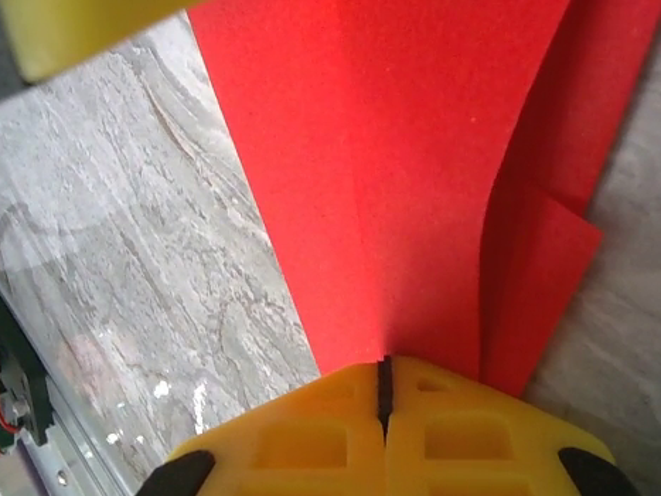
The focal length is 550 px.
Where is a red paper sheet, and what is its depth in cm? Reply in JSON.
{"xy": [581, 92], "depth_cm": 6.1}
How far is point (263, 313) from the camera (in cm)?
12.4
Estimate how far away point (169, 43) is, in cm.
12.4
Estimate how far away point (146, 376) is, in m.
0.193
